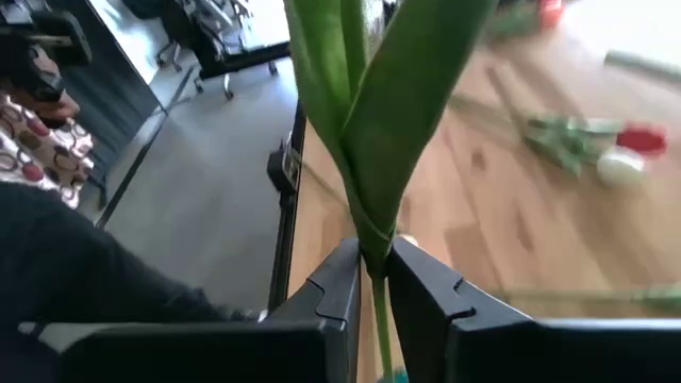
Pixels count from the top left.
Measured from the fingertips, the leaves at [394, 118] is 4.7 cm away.
